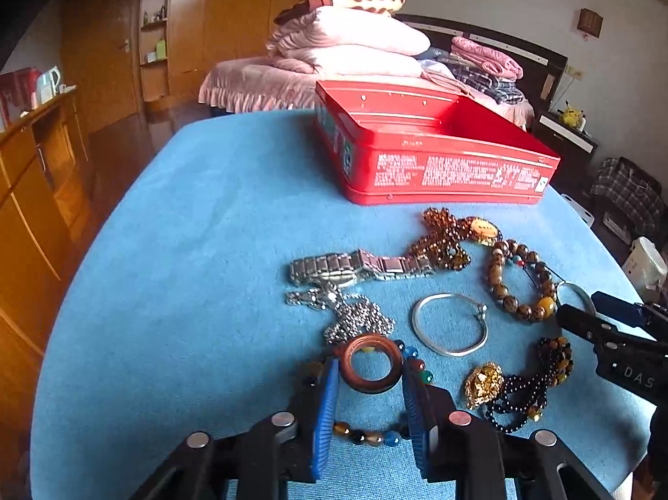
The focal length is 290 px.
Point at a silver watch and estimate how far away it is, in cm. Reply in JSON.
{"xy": [342, 269], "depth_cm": 17.6}
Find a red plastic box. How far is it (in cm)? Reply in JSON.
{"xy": [399, 144], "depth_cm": 19.7}
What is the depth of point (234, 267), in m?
0.176
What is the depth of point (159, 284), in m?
0.157
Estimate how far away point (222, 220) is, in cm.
20.4
